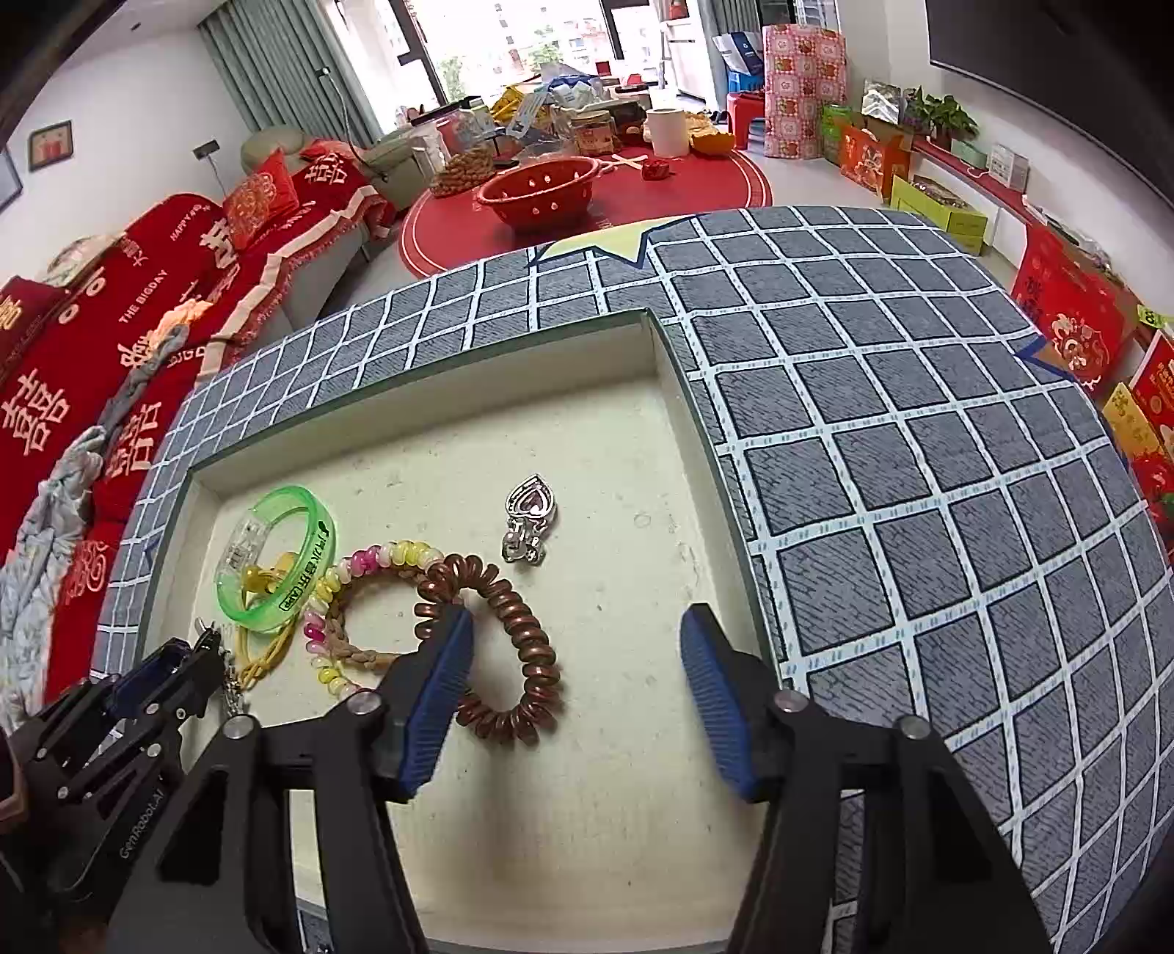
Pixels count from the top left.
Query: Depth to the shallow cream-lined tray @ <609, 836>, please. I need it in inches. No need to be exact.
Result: 4
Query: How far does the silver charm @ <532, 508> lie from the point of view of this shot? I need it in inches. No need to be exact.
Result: 6
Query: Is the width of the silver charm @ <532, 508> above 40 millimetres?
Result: no
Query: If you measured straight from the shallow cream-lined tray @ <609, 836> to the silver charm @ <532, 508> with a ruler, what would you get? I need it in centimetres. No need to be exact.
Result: 11
